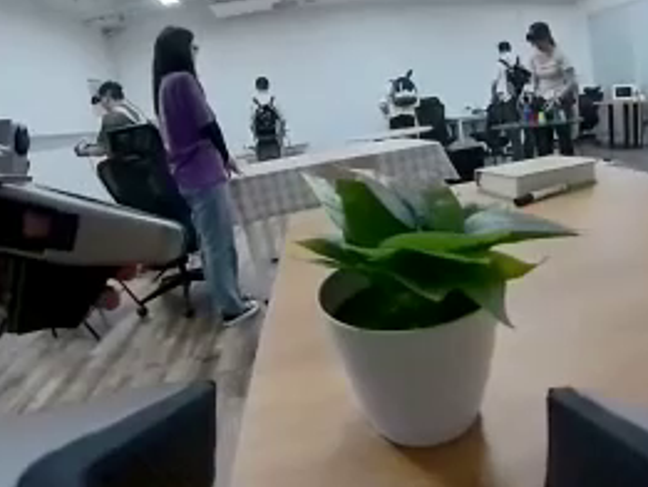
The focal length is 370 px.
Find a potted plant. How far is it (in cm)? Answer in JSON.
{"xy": [428, 349], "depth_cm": 17.5}
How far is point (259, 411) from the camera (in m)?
0.243
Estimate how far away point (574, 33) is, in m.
5.702
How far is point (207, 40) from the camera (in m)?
4.909
